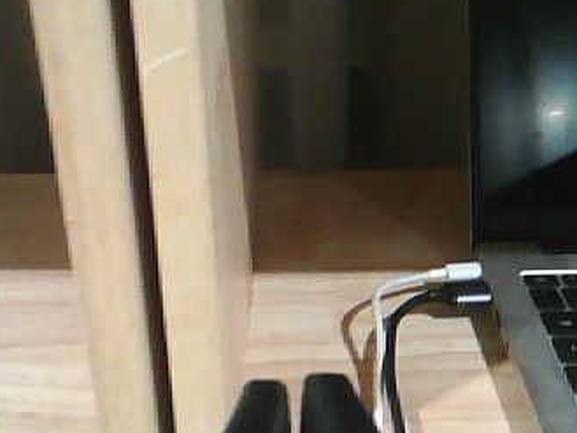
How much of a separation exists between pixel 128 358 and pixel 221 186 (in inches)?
2.49

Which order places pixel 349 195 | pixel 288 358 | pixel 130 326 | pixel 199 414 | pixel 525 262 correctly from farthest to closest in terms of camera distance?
pixel 349 195, pixel 525 262, pixel 288 358, pixel 199 414, pixel 130 326

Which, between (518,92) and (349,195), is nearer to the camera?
(518,92)

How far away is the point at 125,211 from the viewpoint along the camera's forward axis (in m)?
0.253

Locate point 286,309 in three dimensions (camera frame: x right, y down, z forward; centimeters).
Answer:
(-0.1, 4.6, 42.8)

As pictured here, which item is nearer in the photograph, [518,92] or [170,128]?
[170,128]

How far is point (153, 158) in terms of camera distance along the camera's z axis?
0.247 m

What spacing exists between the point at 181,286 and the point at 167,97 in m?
0.062

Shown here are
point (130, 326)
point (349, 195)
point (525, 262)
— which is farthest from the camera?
point (349, 195)

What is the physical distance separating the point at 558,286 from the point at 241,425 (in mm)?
342

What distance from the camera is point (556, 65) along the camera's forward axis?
0.440 meters

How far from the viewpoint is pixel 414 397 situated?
14.40 inches

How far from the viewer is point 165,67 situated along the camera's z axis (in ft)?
0.770

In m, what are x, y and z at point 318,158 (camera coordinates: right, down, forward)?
(0.022, -0.044, 0.654)

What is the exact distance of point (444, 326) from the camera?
0.411 meters

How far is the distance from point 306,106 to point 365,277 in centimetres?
22.4

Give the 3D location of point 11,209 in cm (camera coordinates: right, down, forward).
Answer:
(-16.9, -0.4, 53.1)

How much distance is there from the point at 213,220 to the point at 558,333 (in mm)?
192

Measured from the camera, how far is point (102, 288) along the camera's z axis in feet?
0.860

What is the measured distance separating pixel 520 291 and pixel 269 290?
0.408 feet

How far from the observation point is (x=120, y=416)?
0.284 m

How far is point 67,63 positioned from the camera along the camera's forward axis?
0.231 m

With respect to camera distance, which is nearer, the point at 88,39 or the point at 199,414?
the point at 88,39
